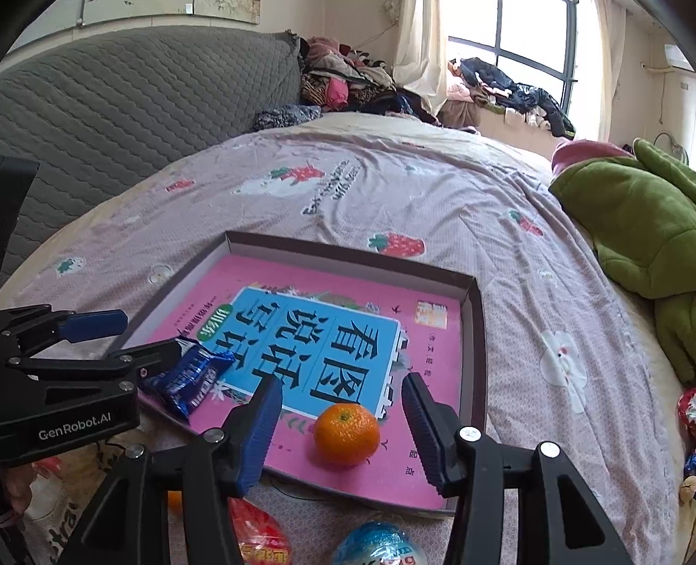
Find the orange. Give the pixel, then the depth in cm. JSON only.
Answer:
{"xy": [346, 432], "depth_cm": 14.4}

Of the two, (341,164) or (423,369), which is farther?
(341,164)

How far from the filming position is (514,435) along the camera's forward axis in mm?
165

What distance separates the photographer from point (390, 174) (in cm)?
55.0

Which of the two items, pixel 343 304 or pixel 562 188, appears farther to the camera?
pixel 562 188

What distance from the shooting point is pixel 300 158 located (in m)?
0.62

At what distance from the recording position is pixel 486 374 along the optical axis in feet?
0.58

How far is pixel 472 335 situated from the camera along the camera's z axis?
0.23 m

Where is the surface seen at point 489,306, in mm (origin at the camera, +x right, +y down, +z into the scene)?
(154, 24, 281)

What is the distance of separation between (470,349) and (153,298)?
0.30 m

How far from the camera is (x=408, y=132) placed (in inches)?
40.79

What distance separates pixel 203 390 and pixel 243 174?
1.605ft

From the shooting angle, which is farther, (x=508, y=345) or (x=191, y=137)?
(x=191, y=137)

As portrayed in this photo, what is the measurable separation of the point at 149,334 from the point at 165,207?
0.33 m

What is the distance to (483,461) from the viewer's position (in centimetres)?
5.9

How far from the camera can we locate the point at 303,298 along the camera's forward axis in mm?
276

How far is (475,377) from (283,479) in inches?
6.16

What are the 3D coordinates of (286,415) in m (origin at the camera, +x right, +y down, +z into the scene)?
(-0.044, 0.094, 0.181)
